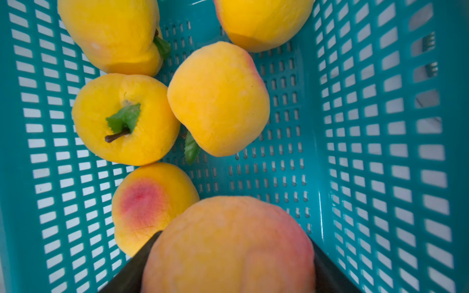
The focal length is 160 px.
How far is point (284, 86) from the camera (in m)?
0.16
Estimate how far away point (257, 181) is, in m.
0.17
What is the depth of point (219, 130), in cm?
10.8
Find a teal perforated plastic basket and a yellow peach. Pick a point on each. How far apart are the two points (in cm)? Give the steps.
Teal perforated plastic basket: pixel (357, 157), depth ~ 11.5 cm
Yellow peach: pixel (217, 90), depth ~ 10.2 cm
Difference across the image ~ 10.5 cm
Depth difference = 11.5 - 10.2 = 1.3 cm
Distance = sqrt(difference across the image**2 + depth difference**2) = sqrt(10.5**2 + 1.3**2) = 10.6 cm
